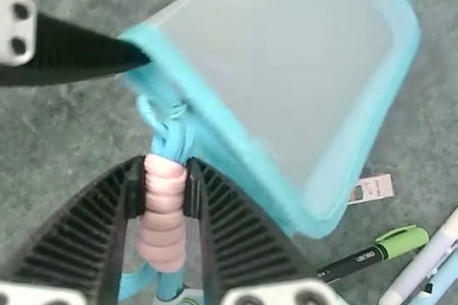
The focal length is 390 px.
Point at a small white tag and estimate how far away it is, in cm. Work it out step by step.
Location: (372, 188)
Edge pixels: (367, 177), (372, 200)
Span in the image = √((372 - 367)² + (200 - 177)²) = 24 px
Real span ≈ 1.5 cm
Depth = focal length · real span / span in the image = 390 · 1.5 / 24 = 24.4 cm
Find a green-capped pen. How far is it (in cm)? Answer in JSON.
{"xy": [390, 241], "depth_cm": 26.8}
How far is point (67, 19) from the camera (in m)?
0.255
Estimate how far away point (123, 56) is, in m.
0.151
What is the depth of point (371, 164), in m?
0.282
